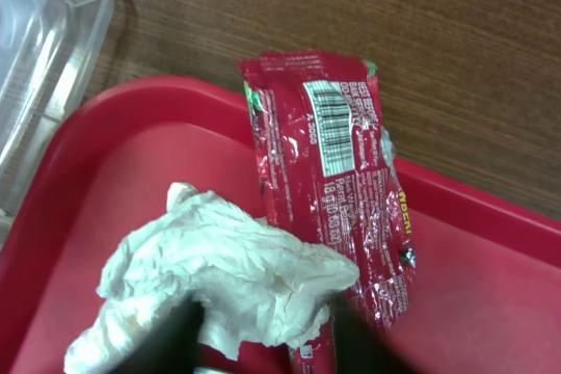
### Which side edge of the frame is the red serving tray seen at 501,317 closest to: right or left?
Right.

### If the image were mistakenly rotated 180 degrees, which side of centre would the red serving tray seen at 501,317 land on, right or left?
Left.

